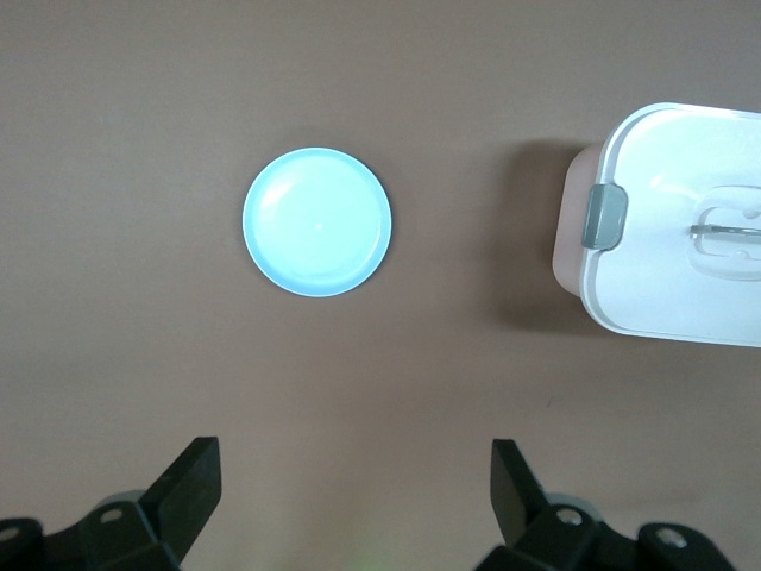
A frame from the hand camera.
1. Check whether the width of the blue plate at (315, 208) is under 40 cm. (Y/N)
Y.
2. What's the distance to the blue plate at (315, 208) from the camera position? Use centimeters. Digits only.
58.8
